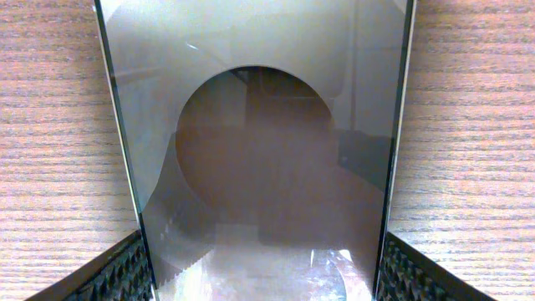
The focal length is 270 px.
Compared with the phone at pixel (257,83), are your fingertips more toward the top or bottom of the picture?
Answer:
bottom
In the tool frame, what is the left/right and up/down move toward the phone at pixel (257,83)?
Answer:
left: 2 mm, up: 57 mm
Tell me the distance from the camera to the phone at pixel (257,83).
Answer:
about 72 mm
